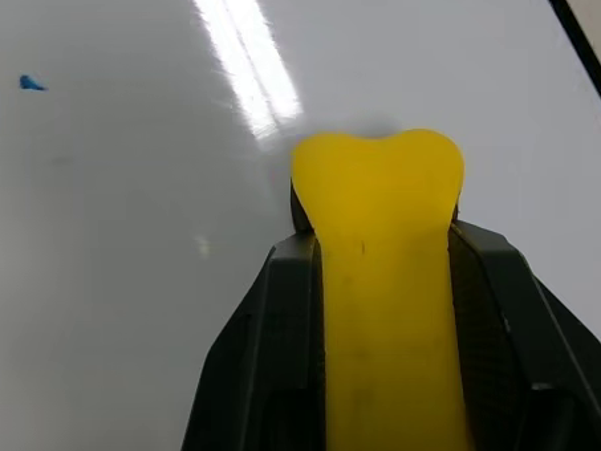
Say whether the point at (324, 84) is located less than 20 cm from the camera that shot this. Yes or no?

Yes

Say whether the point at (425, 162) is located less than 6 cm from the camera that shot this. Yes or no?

No

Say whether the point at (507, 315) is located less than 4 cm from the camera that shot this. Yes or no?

No

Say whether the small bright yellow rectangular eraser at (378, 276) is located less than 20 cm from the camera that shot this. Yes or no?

Yes

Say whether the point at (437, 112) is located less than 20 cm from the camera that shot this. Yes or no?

Yes

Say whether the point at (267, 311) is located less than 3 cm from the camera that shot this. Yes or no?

No

